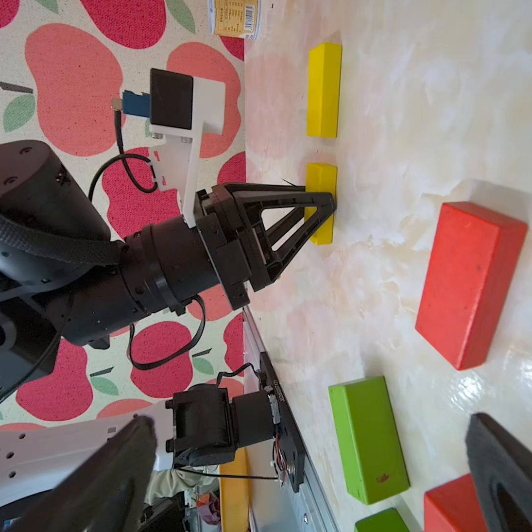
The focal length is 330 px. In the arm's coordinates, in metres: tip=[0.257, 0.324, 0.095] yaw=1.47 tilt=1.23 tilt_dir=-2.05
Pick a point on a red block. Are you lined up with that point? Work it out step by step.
Red block: pixel (477, 239)
Going straight down, the gripper lands at: (519, 381)
Gap right in the picture ≈ -0.008 m
Gap up in the picture ≈ 0.050 m
Picture right, in the arm's axes = (cos(yaw), sin(yaw)) = (cos(1.47), sin(1.47)) = (0.101, 0.995)
Picture up, in the arm's axes = (-sin(yaw), cos(yaw)) = (-0.995, 0.101)
Move = gap right × picture right + gap up × picture up = -0.008 × (0.101, 0.995) + 0.050 × (-0.995, 0.101) = (-0.051, -0.003) m
New position = tip + move = (0.257, 0.324) + (-0.051, -0.003) = (0.206, 0.321) m
Distance to move = √((-0.051)² + (-0.003)²) = 0.051 m
Lined up (within 0.02 m)? 0.051 ≥ 0.02, so no
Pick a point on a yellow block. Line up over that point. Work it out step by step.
Yellow block: pixel (325, 55)
Going straight down, the gripper lands at: (519, 381)
Gap right in the picture ≈ -0.145 m
Gap up in the picture ≈ 0.164 m
Picture right, in the arm's axes = (cos(yaw), sin(yaw)) = (cos(1.47), sin(1.47)) = (0.101, 0.995)
Picture up, in the arm's axes = (-sin(yaw), cos(yaw)) = (-0.995, 0.101)
Move = gap right × picture right + gap up × picture up = -0.145 × (0.101, 0.995) + 0.164 × (-0.995, 0.101) = (-0.178, -0.128) m
New position = tip + move = (0.257, 0.324) + (-0.178, -0.128) = (0.079, 0.196) m
Distance to move = √((-0.178)² + (-0.128)²) = 0.219 m
Already lined up (within 0.02 m)? 0.219 ≥ 0.02, so no
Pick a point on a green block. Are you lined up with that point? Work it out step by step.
Green block: pixel (368, 436)
Going straight down, the gripper lands at: (519, 381)
Gap right in the picture ≈ -0.076 m
Gap up in the picture ≈ -0.066 m
Picture right, in the arm's axes = (cos(yaw), sin(yaw)) = (cos(1.47), sin(1.47)) = (0.101, 0.995)
Picture up, in the arm's axes = (-sin(yaw), cos(yaw)) = (-0.995, 0.101)
Move = gap right × picture right + gap up × picture up = -0.076 × (0.101, 0.995) + (-0.066) × (-0.995, 0.101) = (0.058, -0.082) m
New position = tip + move = (0.257, 0.324) + (0.058, -0.082) = (0.315, 0.242) m
Distance to move = √(0.058² + (-0.082)²) = 0.100 m
Lined up (within 0.02 m)? 0.100 ≥ 0.02, so no
